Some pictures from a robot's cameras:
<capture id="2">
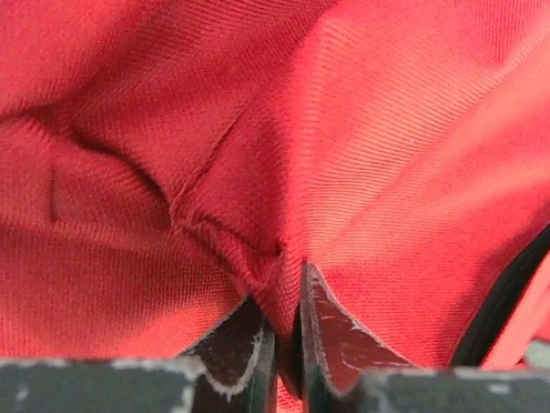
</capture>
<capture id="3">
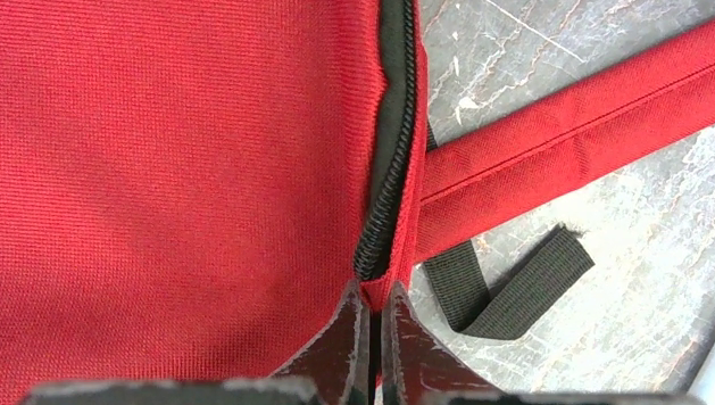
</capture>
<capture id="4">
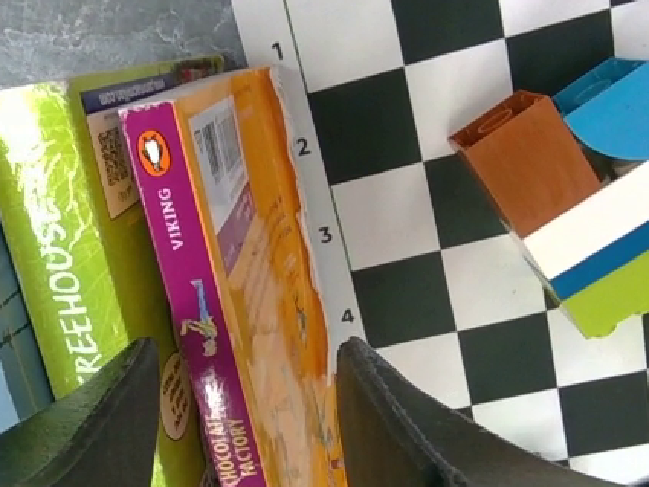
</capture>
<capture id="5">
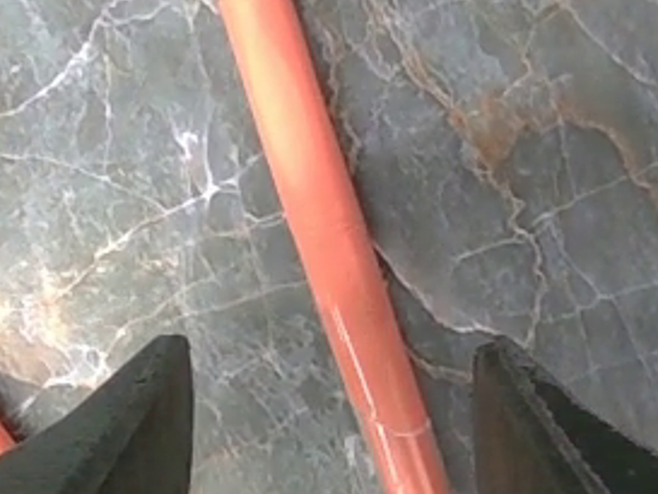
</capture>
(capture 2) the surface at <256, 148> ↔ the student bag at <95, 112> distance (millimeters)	47
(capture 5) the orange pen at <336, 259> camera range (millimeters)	167
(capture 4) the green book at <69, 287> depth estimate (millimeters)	141
